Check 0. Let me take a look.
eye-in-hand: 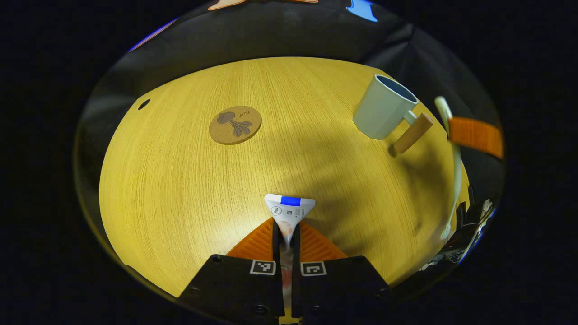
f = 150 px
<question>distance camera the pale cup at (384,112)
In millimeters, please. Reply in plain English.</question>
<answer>Roughly 160 mm.</answer>
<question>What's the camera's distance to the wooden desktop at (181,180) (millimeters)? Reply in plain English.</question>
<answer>I'd say 159 mm.</answer>
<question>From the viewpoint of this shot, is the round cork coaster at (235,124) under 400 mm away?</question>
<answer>Yes.</answer>
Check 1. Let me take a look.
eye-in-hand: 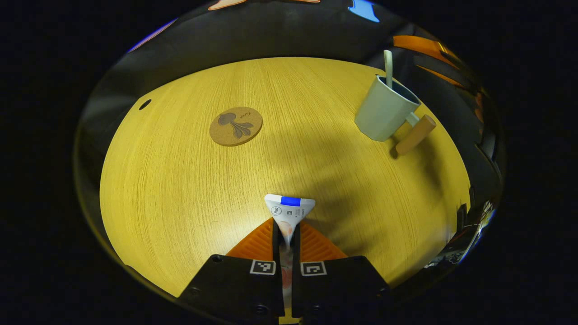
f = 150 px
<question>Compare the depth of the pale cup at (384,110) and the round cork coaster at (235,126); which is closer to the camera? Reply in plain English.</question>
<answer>The pale cup, I think.</answer>
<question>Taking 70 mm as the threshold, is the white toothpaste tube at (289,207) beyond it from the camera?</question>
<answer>Yes.</answer>
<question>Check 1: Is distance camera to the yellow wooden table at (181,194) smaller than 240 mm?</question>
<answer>Yes.</answer>
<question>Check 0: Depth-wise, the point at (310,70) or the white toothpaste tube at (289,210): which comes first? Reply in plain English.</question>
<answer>The white toothpaste tube at (289,210).</answer>
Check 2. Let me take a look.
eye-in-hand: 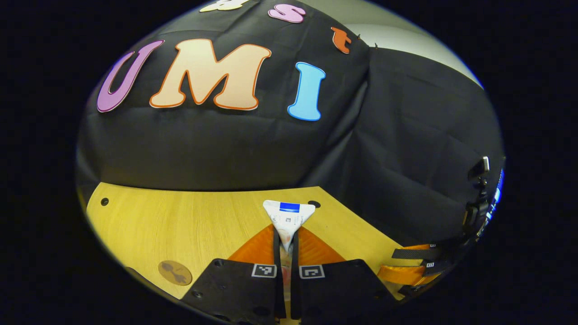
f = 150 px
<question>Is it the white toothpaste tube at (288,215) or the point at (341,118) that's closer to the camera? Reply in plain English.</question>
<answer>the white toothpaste tube at (288,215)</answer>
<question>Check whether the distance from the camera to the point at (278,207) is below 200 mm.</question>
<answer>Yes.</answer>
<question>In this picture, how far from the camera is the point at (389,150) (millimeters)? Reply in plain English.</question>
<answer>Depth: 658 mm.</answer>
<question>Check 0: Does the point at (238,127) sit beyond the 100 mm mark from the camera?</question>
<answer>Yes.</answer>
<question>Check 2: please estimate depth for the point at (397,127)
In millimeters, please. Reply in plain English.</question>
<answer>The camera is 617 mm from the point at (397,127).</answer>
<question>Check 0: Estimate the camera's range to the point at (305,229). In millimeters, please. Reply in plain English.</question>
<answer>Somewhere near 121 mm.</answer>
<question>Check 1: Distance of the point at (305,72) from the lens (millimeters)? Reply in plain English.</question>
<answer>About 323 mm from the camera.</answer>
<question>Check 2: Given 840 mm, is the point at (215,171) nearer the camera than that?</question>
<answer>Yes.</answer>
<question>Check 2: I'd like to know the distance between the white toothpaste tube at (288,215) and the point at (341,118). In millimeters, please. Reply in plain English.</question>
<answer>728 mm</answer>
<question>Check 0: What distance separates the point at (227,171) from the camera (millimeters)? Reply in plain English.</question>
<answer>It's about 173 mm away.</answer>
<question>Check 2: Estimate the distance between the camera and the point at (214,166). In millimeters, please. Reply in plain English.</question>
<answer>469 mm.</answer>
